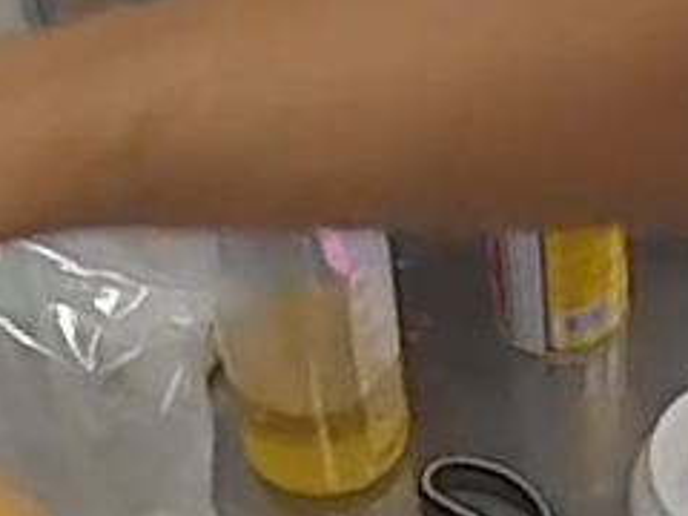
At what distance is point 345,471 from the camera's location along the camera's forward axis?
821 mm

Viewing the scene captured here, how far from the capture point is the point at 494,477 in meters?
0.806

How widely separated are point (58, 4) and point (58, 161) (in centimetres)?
51.5

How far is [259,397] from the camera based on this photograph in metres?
0.790

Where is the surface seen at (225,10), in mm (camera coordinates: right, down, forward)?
(-25, -51, 357)

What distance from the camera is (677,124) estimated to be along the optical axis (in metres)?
0.353

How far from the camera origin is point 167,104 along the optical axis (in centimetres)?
34.8

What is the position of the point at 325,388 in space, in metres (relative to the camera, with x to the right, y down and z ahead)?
(-0.009, 0.060, 0.785)

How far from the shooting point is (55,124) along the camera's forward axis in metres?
0.350

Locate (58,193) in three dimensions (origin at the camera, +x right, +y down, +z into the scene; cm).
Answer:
(-5.8, -1.3, 35.4)

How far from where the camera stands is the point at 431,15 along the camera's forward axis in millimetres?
347

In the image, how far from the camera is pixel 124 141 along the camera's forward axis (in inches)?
13.74

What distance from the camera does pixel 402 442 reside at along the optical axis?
0.826 meters
